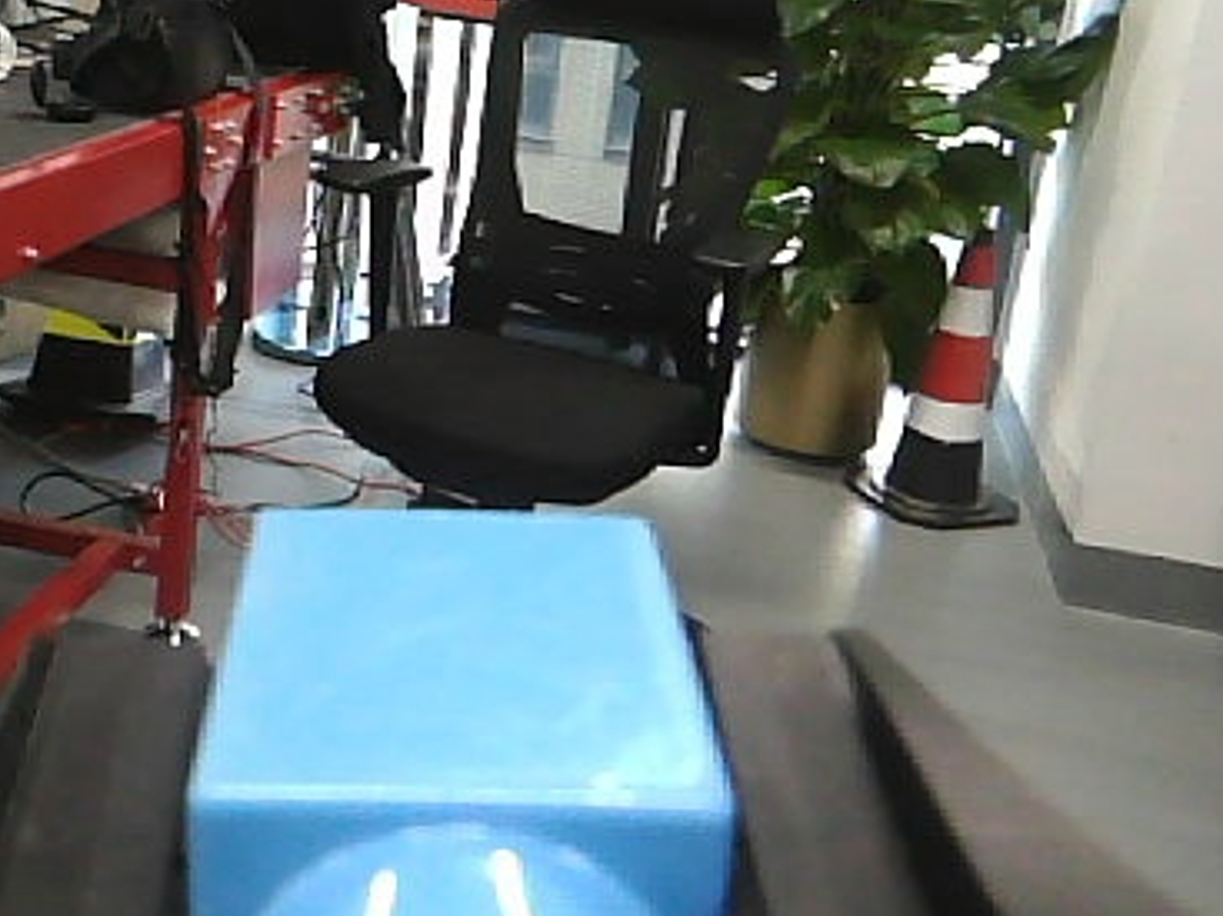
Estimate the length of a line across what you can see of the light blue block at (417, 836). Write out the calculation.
Physical size ≈ 2.8 cm
Opposite edges: (188, 836), (734, 836)
Size in pixels = 734 − 188 = 546 px
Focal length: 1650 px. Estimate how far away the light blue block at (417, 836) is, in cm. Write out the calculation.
Depth = focal length × physical size / size in pixels = 1650 × 2.8 / 546 = 8.5 cm
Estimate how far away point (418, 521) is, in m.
0.111
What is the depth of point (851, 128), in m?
3.203
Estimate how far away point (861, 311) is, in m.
3.408
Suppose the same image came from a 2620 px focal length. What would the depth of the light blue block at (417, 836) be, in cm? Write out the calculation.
Depth = focal length × physical size / size in pixels = 2620 × 2.8 / 546 = 13.4 cm
